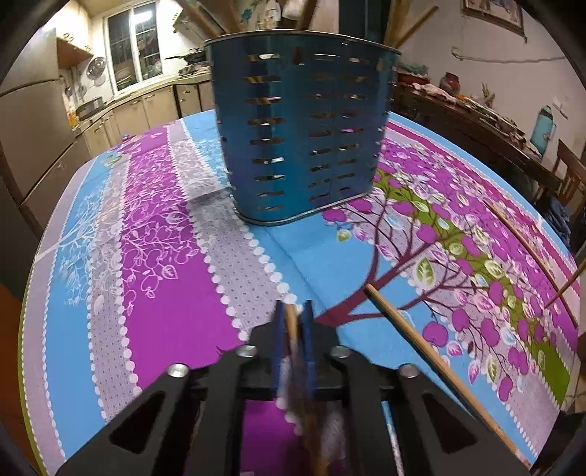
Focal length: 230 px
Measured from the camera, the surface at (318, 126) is 13.0 cm away.
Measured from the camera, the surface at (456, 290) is 13.4 cm away.
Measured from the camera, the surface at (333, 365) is 7.2 cm away.
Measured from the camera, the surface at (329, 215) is 18.3 cm away.
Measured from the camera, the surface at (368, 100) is 12.7 cm away.
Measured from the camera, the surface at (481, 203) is 21.1 cm away.
